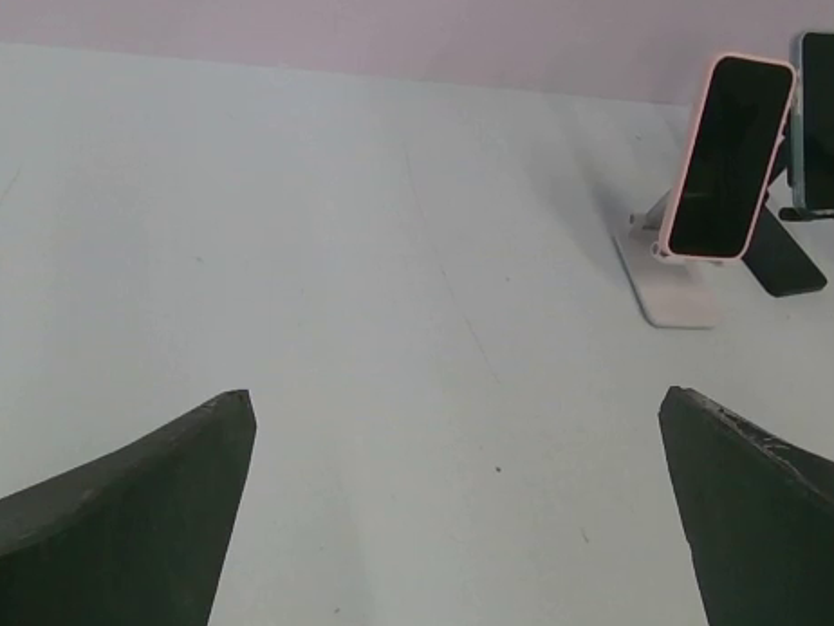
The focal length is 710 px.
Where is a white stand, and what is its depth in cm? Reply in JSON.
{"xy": [676, 300], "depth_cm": 57.2}
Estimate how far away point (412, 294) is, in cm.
50.8
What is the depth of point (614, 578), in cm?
41.1
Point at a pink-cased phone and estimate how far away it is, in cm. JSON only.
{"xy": [663, 251], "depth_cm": 53.2}
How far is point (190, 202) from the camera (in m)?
0.507
